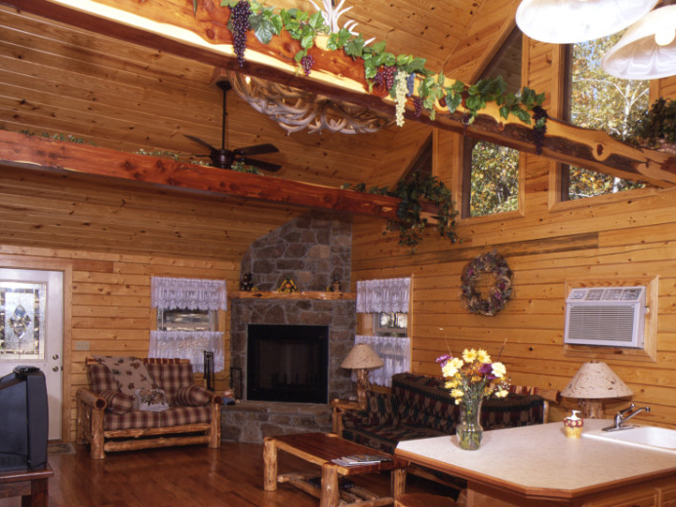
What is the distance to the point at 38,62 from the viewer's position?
493cm

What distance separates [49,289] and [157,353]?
4.75ft

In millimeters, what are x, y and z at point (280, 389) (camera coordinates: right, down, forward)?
(-721, 1703, 7566)

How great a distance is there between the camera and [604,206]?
4874mm

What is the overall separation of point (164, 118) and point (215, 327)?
3045mm

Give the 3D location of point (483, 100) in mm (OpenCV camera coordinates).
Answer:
(816, -857, 3409)

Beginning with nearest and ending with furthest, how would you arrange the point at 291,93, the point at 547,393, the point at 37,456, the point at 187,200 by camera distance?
the point at 37,456 < the point at 291,93 < the point at 547,393 < the point at 187,200

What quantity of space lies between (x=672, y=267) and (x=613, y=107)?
1.41 metres

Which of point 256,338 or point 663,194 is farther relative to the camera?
point 256,338

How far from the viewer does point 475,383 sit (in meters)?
2.94

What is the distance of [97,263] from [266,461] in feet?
11.2

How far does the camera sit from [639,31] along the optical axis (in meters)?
2.23

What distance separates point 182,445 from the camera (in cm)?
657

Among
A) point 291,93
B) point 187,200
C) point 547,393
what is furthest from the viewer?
point 187,200

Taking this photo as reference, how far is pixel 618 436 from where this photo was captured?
3.23 meters

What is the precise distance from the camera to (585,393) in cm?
429

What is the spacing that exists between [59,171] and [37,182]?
4.68 ft

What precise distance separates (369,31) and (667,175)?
10.0 feet

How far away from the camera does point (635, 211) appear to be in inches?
183

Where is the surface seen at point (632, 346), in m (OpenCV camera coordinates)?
(2.19, 0.69, 4.52)

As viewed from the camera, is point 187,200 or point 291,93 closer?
point 291,93

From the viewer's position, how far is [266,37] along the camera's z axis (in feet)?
8.47

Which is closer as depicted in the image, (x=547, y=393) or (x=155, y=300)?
(x=547, y=393)
